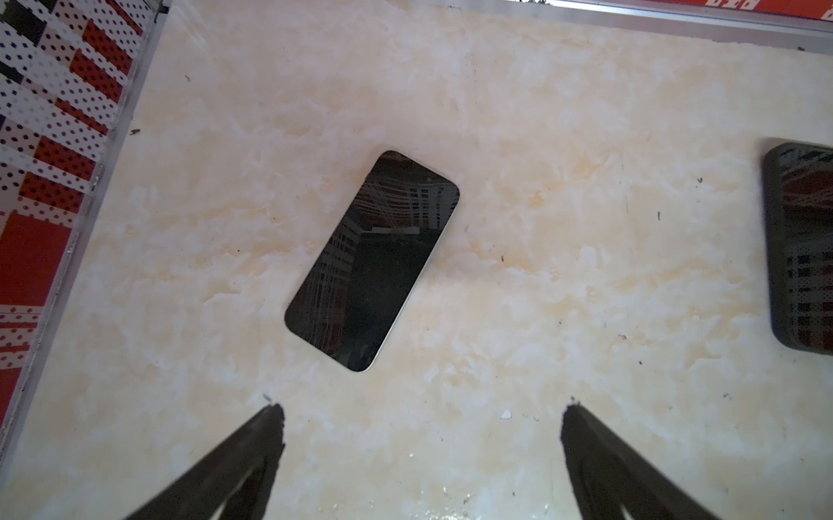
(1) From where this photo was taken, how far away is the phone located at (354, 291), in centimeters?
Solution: 20.8 cm
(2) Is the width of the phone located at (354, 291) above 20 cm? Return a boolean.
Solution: False
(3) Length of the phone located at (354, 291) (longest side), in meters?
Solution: 0.145 m
